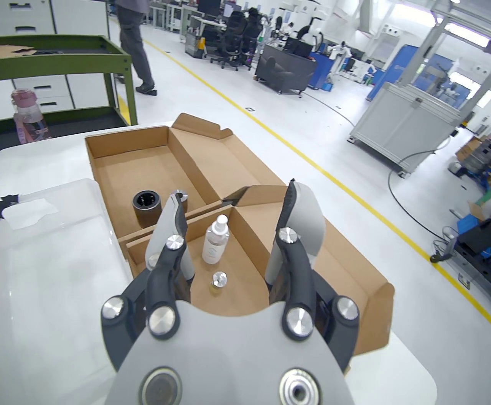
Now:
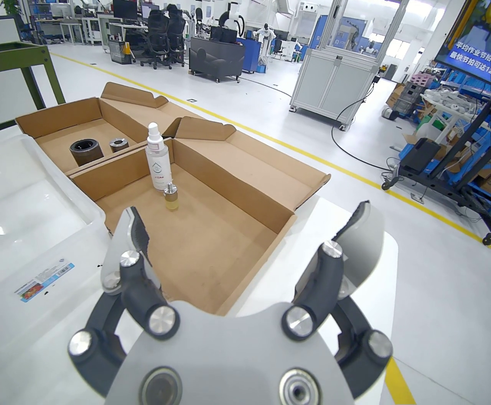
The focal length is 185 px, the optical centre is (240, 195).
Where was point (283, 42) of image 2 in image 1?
[356, 61]
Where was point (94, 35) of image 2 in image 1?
[174, 23]
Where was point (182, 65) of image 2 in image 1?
[248, 68]
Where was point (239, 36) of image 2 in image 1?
[314, 51]
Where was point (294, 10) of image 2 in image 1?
[376, 31]
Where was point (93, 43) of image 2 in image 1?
[172, 30]
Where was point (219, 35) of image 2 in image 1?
[294, 48]
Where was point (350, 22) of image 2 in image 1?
[440, 66]
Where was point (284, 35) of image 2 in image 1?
[359, 54]
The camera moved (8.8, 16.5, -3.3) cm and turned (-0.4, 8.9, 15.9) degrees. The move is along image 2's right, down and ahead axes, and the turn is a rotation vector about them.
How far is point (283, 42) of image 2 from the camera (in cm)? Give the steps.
In image 1: (356, 61)
Lens distortion: too large to triangulate
Depth by eye: about 587.1 cm
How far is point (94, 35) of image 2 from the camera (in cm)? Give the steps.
In image 1: (174, 23)
Lens distortion: too large to triangulate
Depth by eye: about 424.3 cm
